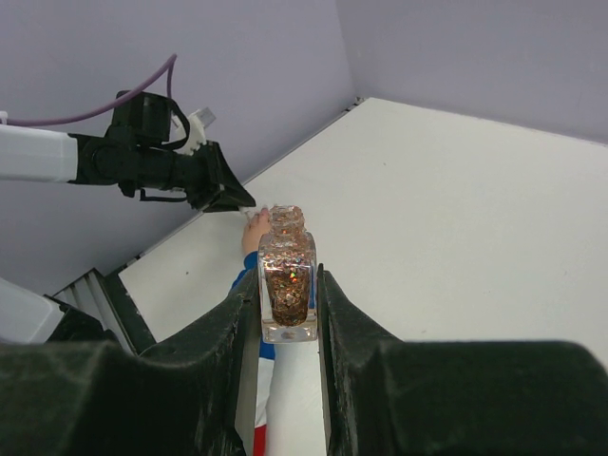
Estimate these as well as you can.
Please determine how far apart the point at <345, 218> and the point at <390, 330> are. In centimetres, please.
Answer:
22.5 centimetres
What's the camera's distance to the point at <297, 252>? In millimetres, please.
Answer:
124 millimetres
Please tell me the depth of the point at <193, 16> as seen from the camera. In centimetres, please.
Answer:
66.1 centimetres
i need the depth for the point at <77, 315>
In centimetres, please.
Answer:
44.6 centimetres
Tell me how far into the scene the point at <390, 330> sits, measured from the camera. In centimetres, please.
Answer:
46.2 centimetres
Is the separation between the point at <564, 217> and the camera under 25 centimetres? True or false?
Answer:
False
